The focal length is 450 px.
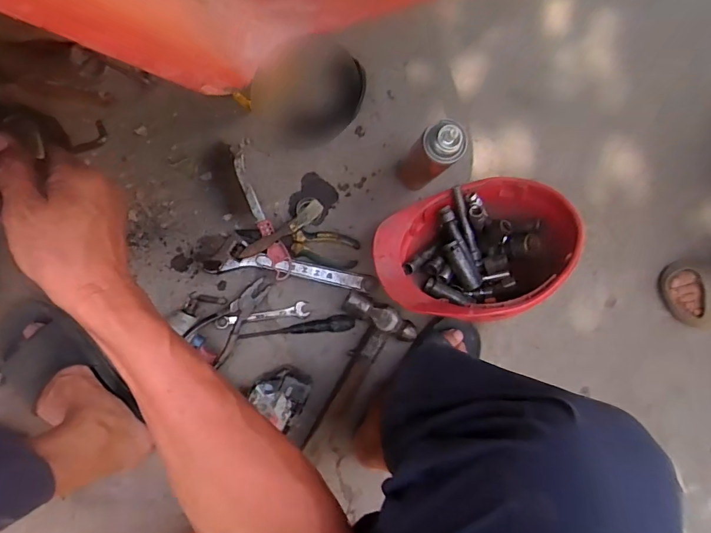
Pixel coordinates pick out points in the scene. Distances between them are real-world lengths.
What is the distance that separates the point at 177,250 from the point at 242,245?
99mm

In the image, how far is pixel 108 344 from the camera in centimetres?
31.4

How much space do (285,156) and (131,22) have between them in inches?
23.97

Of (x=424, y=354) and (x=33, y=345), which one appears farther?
(x=33, y=345)

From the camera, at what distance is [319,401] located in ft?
2.37

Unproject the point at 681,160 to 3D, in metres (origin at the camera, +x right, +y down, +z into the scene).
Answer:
(0.617, -0.201, 0.849)

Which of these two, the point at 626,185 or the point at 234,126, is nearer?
the point at 234,126

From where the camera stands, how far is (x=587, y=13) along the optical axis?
0.76 m

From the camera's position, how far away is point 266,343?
723 mm

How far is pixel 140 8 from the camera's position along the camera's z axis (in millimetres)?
128

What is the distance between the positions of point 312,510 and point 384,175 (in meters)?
0.55

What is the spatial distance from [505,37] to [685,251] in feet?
1.58

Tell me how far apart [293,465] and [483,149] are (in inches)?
24.29

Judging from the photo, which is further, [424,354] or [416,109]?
[416,109]

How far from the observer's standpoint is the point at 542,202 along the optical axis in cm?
67.4

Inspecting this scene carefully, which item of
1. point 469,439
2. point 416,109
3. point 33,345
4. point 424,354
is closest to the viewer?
point 469,439

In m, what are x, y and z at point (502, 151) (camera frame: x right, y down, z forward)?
(0.249, -0.195, 0.759)

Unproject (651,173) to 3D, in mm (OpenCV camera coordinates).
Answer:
(512, -161, 777)

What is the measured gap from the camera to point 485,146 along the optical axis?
76.5 centimetres

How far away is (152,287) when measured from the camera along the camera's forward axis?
697 millimetres

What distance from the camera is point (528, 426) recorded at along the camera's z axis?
0.852ft

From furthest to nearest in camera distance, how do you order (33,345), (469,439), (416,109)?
1. (416,109)
2. (33,345)
3. (469,439)

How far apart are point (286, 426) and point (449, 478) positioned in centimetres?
39.6
